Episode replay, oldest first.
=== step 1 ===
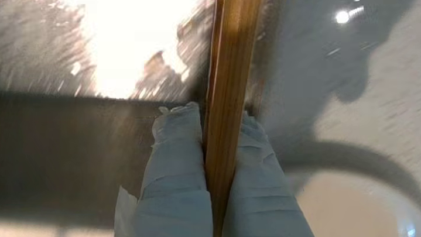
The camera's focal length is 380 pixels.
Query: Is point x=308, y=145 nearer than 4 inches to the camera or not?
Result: No
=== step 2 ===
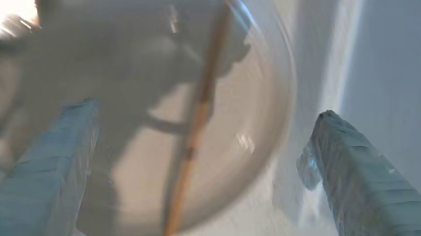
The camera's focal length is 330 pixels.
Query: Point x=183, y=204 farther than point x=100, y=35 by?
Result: Around 2.6 inches
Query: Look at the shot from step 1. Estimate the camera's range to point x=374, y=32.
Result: Around 9.4 inches
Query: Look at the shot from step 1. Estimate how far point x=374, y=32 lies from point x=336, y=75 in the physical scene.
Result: Around 1.3 inches
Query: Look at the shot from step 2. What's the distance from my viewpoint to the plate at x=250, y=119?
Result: Around 10.6 inches
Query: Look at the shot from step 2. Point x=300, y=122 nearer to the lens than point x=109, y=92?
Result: No
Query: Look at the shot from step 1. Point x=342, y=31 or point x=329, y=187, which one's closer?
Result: Point x=342, y=31
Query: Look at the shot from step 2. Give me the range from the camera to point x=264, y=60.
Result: Around 10.2 inches
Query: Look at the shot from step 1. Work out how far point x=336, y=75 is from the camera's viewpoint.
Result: Around 9.7 inches
